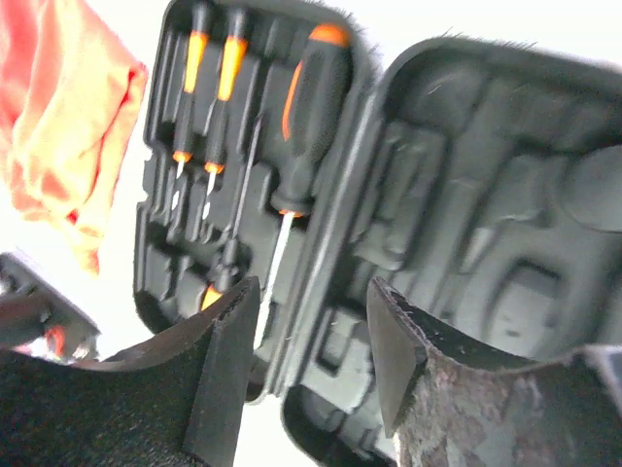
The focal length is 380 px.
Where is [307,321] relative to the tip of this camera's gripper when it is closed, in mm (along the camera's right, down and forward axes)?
(-3, 31, 76)

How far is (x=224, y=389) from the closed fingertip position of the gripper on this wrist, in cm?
6.4

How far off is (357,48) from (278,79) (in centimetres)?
5.5

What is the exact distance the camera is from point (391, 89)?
0.17m

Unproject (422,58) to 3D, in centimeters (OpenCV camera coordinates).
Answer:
(4.7, -7.8, 16.5)

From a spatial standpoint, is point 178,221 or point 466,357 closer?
point 466,357

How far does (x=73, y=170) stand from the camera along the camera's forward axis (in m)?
0.32

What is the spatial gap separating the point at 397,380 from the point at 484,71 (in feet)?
0.46

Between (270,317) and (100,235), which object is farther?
(100,235)

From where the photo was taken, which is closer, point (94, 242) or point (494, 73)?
point (494, 73)

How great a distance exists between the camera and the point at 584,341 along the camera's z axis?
0.547 feet

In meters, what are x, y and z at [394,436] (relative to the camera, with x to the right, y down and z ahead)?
(0.021, 0.052, 0.099)

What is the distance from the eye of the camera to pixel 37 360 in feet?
0.12

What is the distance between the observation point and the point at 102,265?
0.38 m

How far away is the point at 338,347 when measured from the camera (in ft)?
0.74

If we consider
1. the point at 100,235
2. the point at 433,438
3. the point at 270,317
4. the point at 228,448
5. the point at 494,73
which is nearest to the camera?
the point at 433,438

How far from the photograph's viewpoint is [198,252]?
11.19 inches

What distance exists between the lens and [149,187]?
26.9 cm

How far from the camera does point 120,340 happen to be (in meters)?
0.39

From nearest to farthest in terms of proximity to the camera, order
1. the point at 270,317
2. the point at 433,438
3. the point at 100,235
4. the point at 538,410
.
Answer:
the point at 538,410 → the point at 433,438 → the point at 270,317 → the point at 100,235

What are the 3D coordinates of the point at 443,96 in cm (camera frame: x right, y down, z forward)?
(6.1, -6.7, 17.9)

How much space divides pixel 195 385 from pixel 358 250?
0.474 ft

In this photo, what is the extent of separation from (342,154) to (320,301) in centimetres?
8.4

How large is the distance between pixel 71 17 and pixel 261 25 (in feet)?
0.62

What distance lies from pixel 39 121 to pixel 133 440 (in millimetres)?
358

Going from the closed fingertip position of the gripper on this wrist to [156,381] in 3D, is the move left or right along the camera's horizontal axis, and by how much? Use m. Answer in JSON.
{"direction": "left", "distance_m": 0.022}

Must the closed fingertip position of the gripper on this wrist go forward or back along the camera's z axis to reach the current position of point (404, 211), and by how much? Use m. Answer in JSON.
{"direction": "forward", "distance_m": 0.034}
